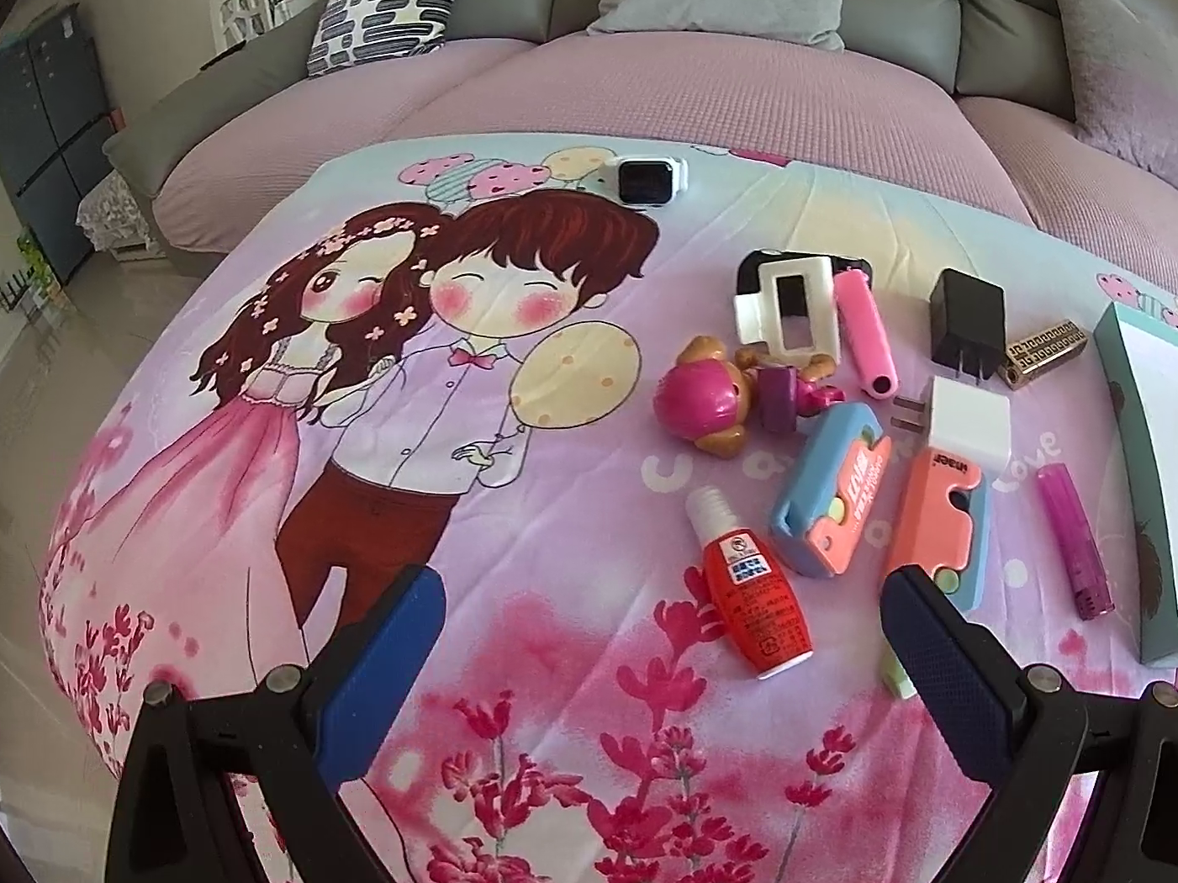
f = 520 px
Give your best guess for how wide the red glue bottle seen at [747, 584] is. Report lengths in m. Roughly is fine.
0.03 meters
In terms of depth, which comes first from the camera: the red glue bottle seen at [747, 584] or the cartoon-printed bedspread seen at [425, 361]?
the red glue bottle
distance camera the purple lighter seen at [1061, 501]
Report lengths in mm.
205 millimeters
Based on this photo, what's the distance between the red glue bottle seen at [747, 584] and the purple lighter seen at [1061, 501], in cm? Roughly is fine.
18 centimeters
